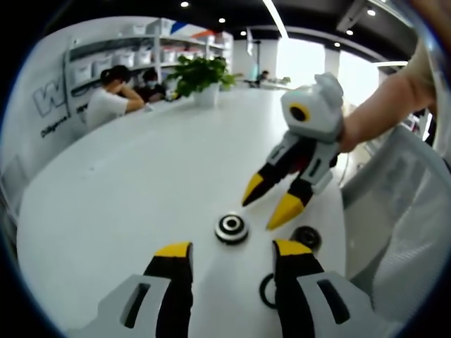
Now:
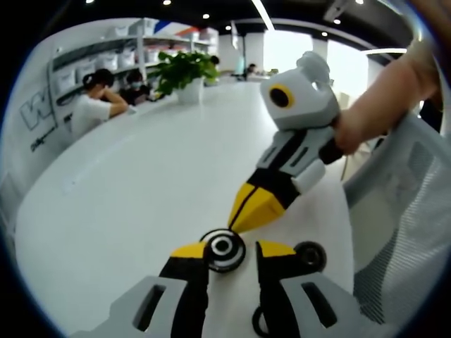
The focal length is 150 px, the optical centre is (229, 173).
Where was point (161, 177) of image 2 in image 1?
[182, 168]
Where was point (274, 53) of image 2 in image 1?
[287, 61]
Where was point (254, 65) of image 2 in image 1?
[267, 72]
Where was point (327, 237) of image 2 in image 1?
[323, 226]
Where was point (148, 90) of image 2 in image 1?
[163, 90]
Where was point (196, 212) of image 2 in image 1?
[213, 197]
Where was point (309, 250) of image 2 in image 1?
[306, 232]
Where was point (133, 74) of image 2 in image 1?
[149, 72]
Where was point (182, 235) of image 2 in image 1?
[200, 215]
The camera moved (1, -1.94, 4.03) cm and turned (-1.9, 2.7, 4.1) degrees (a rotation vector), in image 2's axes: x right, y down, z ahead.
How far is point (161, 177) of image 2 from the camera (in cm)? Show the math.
Match in image 1: (182, 168)
Lens distortion: too large to triangulate
Depth: about 24.7 cm
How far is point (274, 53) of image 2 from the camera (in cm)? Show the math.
Match in image 1: (287, 61)
Lens distortion: too large to triangulate
Depth: about 366.9 cm
